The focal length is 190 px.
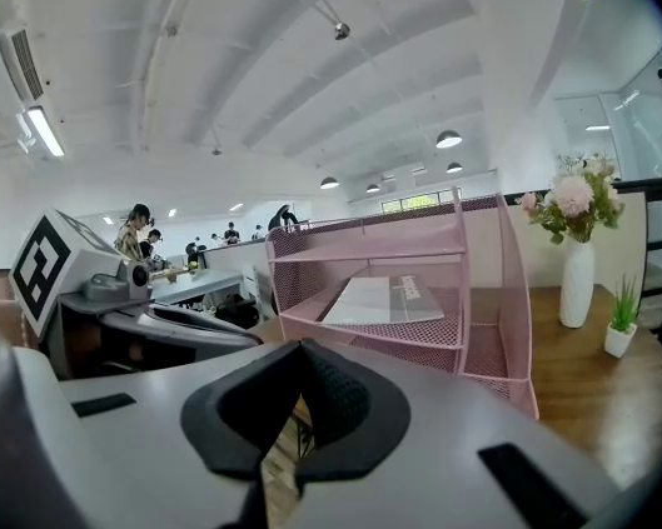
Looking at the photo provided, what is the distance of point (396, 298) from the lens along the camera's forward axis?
260 millimetres

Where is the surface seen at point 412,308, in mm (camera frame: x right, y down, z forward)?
(96, 52, 219)

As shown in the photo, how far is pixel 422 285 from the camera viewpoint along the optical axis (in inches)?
11.31

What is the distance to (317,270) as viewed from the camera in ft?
1.124

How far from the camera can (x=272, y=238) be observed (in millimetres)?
263

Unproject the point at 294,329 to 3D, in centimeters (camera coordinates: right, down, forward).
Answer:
(-5.4, 10.1, 28.2)

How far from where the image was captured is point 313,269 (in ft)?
1.099

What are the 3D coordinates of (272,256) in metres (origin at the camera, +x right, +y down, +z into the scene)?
(-0.083, -0.010, 0.259)

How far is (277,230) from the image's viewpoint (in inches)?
10.61

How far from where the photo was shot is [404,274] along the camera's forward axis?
0.375 meters

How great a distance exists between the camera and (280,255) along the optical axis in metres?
0.273

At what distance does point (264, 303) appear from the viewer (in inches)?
51.12
